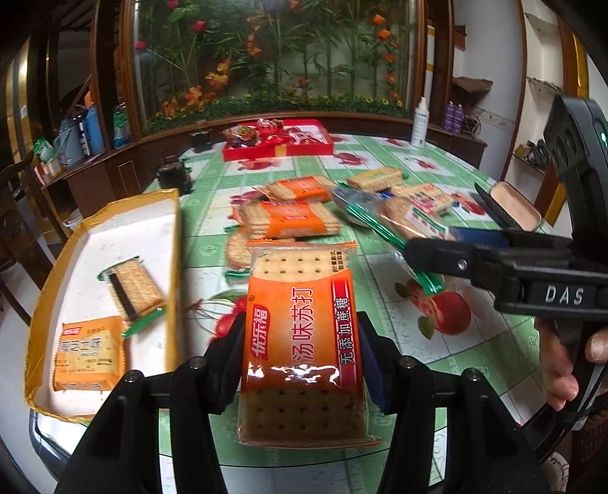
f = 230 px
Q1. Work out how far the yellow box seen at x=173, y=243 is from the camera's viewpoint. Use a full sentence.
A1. The yellow box seen at x=173, y=243 is at a depth of 7.9 inches.

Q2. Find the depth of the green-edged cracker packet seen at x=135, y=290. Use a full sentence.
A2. Seen from the camera, the green-edged cracker packet seen at x=135, y=290 lies at a depth of 7.1 inches.

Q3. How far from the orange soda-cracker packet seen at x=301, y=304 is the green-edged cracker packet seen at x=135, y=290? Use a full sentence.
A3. distance from the green-edged cracker packet seen at x=135, y=290 to the orange soda-cracker packet seen at x=301, y=304 is roughly 6.9 inches

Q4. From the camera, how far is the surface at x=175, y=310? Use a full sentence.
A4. In camera coordinates, the surface at x=175, y=310 has a depth of 5.9 inches.

